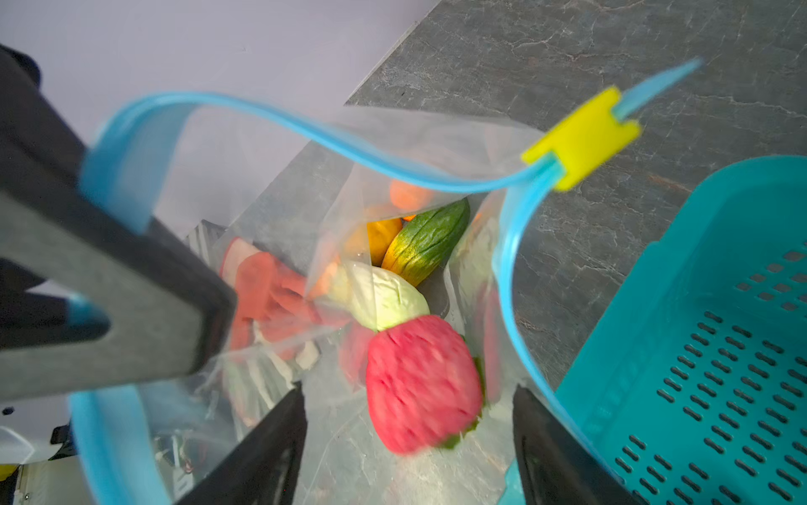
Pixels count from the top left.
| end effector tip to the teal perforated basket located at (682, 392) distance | 0.22 m. |
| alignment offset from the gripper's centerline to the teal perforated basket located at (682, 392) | Right: 0.19 m, then down: 0.09 m. |
